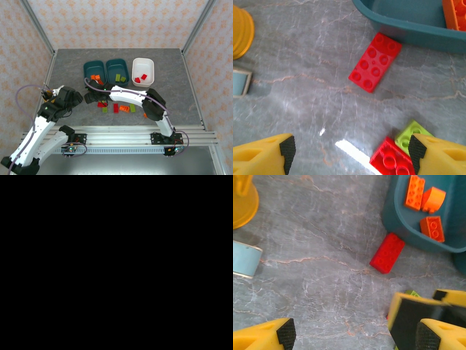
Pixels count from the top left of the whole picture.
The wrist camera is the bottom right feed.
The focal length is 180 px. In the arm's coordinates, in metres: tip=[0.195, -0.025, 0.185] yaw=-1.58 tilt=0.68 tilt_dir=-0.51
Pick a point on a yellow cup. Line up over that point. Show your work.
Yellow cup: pixel (233, 195)
Spot straight below the gripper: (314, 301)
Error right in the image ≈ -0.093 m
Error up in the image ≈ 0.115 m
Image right, in the arm's axes = (cos(yaw), sin(yaw)) = (cos(-1.58), sin(-1.58)) = (-0.009, -1.000)
Image up, in the arm's axes = (-sin(yaw), cos(yaw)) = (1.000, -0.009)
Move = error right × image right + error up × image up = -0.093 × (-0.009, -1.000) + 0.115 × (1.000, -0.009) = (0.116, 0.092) m
New position = tip + move = (0.195, -0.025) + (0.116, 0.092) = (0.311, 0.067) m
Length of the move = √(0.116² + 0.092²) = 0.148 m
Lined up already (within 0.02 m)? 0.148 ≥ 0.02, so no
